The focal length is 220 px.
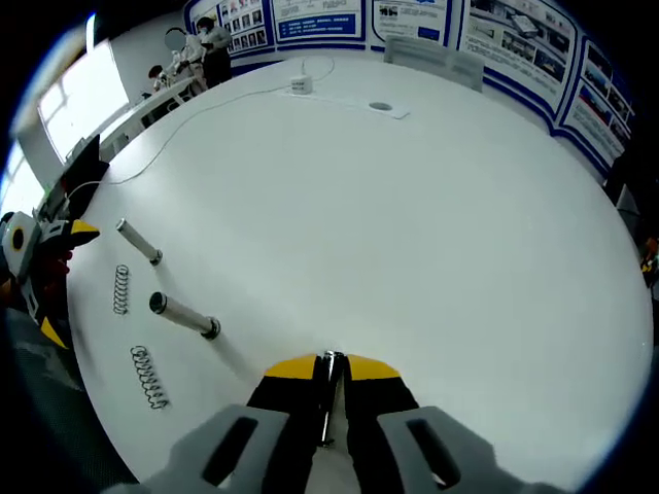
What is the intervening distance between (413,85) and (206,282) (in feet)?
1.999

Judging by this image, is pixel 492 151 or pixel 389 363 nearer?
pixel 389 363

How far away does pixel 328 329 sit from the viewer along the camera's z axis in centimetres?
13.0

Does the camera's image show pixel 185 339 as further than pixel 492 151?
No

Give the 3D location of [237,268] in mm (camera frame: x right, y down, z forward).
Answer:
(-73, 10, 154)

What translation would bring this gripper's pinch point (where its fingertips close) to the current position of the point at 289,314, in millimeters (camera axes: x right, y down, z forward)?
(-33, -23, 11)

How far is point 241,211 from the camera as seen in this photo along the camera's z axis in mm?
184

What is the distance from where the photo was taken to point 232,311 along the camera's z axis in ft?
0.449

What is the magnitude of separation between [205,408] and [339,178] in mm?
224

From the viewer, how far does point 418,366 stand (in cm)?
11.5

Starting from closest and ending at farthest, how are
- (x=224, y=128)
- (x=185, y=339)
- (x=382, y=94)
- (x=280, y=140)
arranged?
(x=185, y=339)
(x=280, y=140)
(x=224, y=128)
(x=382, y=94)

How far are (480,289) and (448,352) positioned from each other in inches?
2.25

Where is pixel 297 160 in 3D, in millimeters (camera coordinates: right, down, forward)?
(-40, -103, 219)

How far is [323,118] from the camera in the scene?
10.83 inches

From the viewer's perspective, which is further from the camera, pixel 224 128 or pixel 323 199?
pixel 224 128

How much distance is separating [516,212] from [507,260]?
82 millimetres

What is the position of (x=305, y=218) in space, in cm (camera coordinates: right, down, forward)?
(-2.3, -2.9, 17.6)

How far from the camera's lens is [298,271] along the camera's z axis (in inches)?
5.98

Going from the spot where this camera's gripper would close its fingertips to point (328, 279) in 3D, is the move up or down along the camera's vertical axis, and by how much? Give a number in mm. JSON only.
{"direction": "up", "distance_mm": 45}

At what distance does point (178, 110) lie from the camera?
43.6 cm

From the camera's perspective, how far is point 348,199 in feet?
0.611

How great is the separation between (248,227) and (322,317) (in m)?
0.098

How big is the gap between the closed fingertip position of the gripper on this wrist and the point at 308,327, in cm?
2.6

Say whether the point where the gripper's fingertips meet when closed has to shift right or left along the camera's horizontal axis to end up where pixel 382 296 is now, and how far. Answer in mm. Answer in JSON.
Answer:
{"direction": "right", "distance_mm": 29}

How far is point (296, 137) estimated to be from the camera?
0.247m

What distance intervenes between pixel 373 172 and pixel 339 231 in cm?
8.2

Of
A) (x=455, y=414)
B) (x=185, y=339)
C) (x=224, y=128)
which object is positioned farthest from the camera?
(x=224, y=128)
